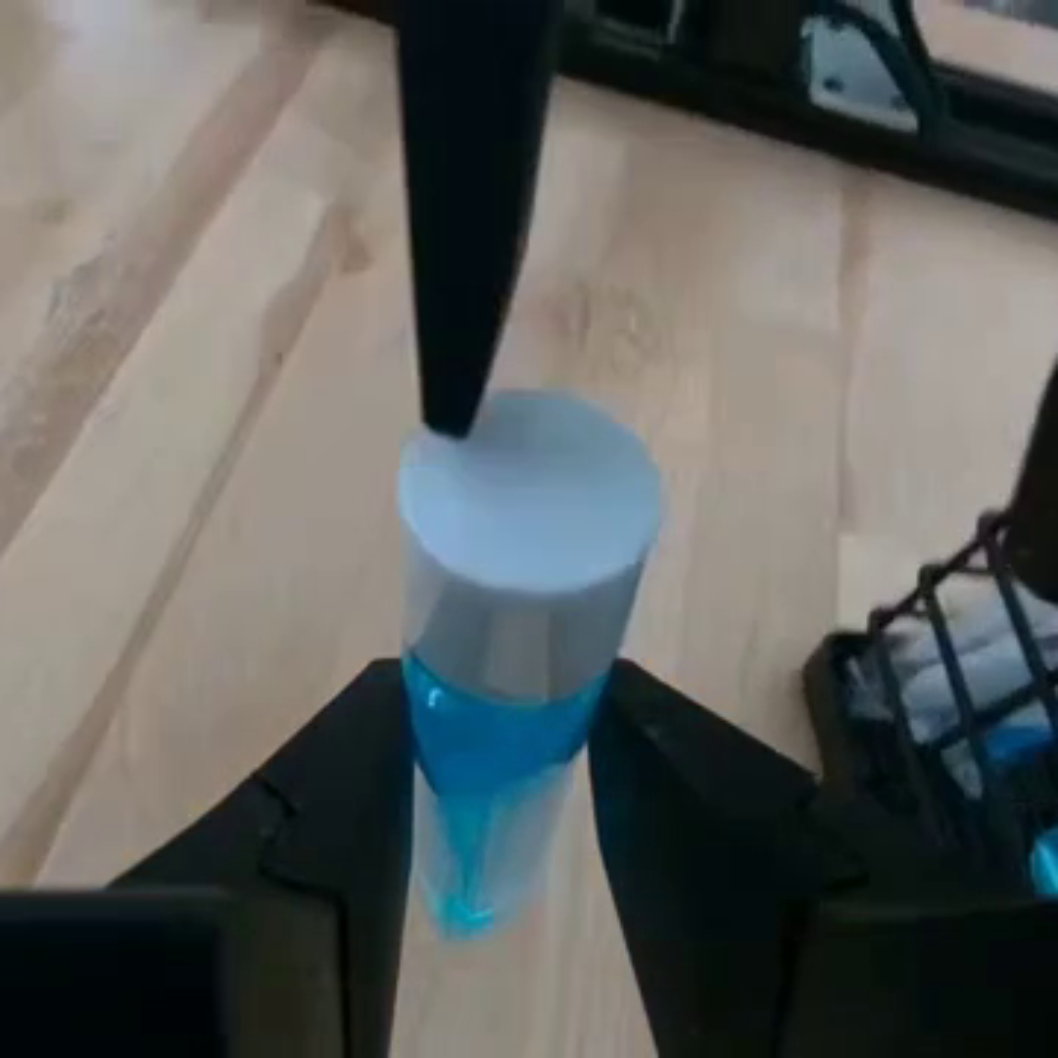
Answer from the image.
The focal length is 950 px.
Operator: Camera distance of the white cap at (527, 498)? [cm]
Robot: Estimated at 7.7 cm.
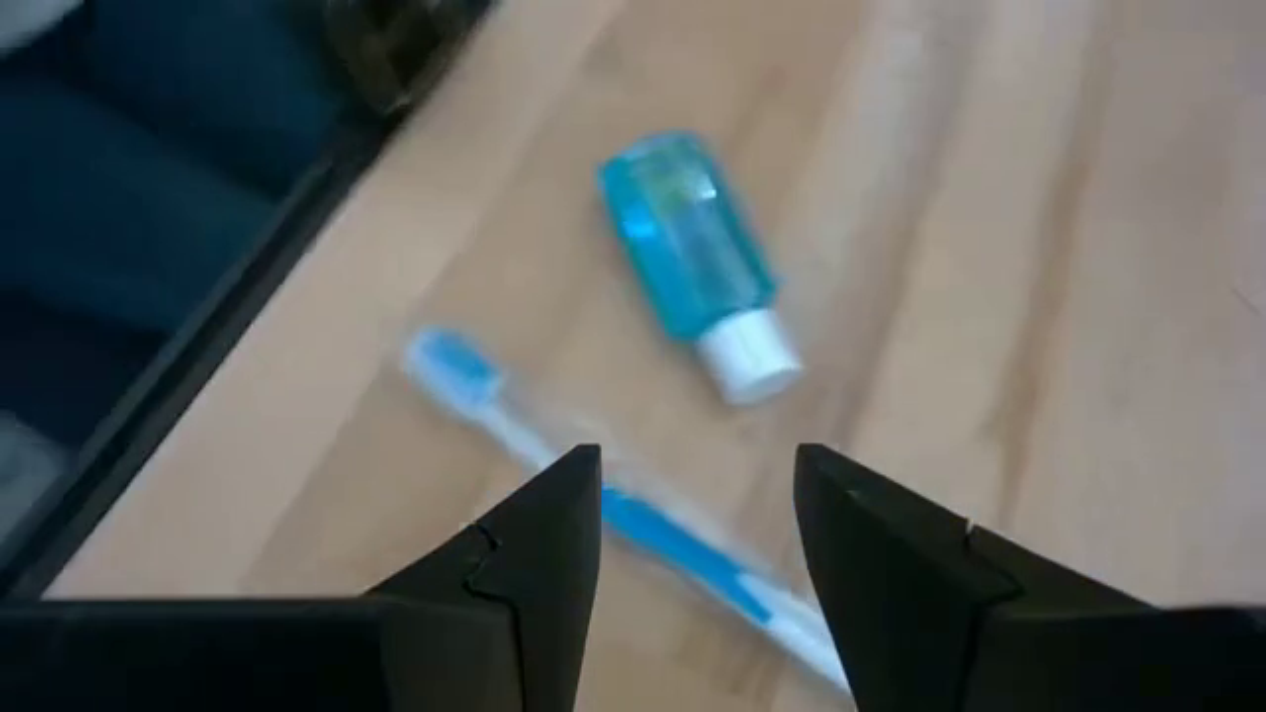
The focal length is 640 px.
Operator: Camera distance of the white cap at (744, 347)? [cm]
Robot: Estimated at 17.7 cm.
